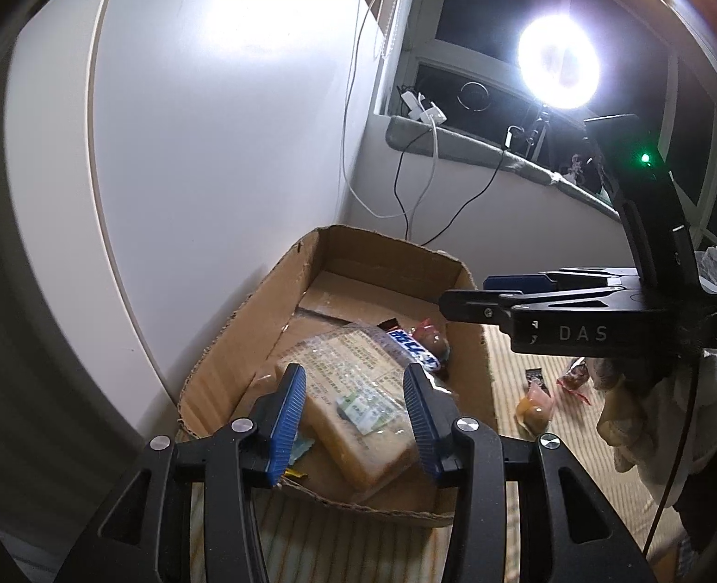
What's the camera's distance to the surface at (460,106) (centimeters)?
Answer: 111.0 centimeters.
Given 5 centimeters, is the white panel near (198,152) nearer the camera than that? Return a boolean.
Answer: False
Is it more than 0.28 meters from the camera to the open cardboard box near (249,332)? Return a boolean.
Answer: False
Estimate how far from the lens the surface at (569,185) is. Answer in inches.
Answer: 20.9 inches.
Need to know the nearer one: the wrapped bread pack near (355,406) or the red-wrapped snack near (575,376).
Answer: The wrapped bread pack.
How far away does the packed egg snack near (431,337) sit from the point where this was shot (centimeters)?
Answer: 25.5 centimeters.
